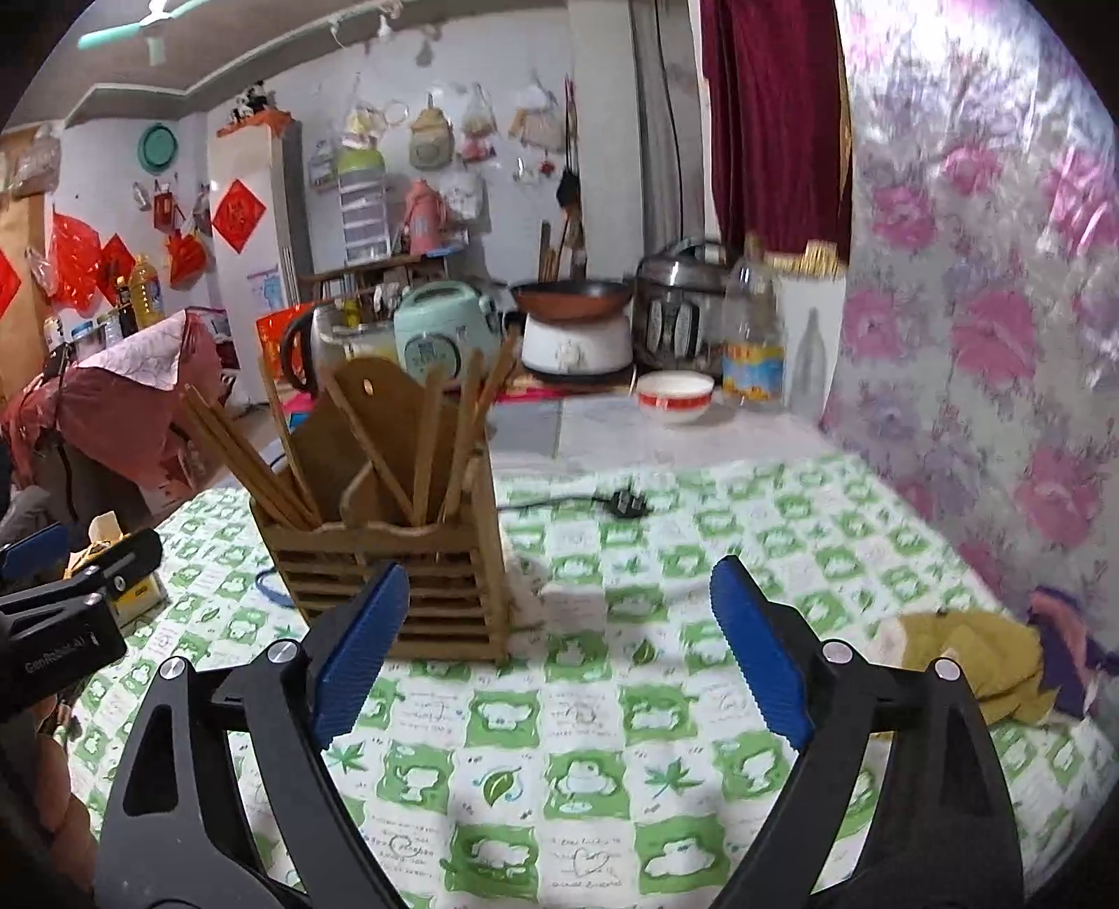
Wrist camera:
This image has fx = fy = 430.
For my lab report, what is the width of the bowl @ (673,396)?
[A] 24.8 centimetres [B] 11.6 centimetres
[B] 11.6 centimetres
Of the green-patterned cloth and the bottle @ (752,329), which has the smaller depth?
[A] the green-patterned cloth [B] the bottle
[A] the green-patterned cloth
